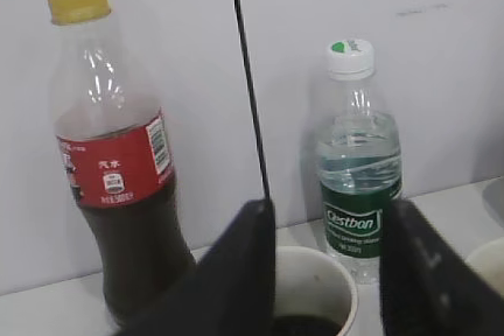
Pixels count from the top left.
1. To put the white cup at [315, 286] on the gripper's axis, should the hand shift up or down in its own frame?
It's down in the gripper's frame.
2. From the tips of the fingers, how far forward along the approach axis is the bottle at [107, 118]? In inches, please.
Something like 7.9 inches.
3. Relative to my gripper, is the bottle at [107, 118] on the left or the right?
left
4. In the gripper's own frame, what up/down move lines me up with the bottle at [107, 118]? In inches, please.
The gripper should go 2.4 inches down.
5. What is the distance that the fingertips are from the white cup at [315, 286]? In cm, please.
About 22.1 centimetres from the white cup at [315, 286].
